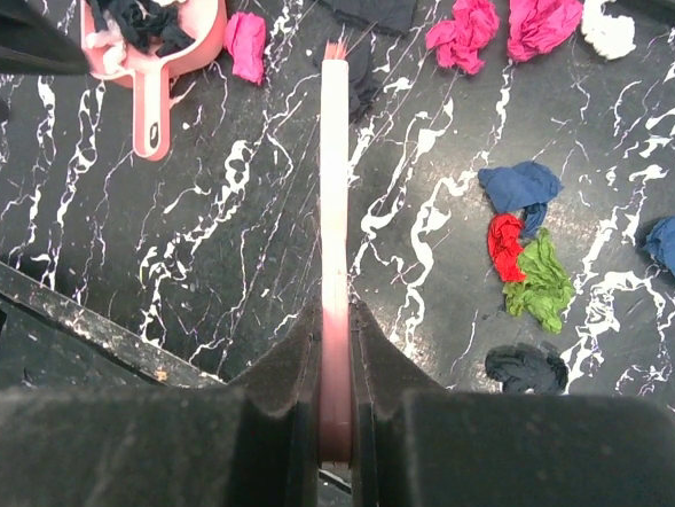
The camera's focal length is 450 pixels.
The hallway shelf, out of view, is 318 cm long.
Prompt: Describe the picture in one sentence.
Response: A gripper holds a long pale pink handle over a black surface with white marbling, with colourful crumpled pieces scattered around and a pink dustpan at the upper left.

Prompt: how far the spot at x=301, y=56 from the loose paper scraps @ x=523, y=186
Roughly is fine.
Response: 20 centimetres

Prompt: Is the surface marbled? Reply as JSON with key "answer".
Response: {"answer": "yes"}

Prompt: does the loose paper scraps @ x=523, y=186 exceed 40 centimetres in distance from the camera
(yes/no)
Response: No

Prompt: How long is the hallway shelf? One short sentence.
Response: The hallway shelf is 318 cm long.

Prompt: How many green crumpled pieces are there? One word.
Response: One

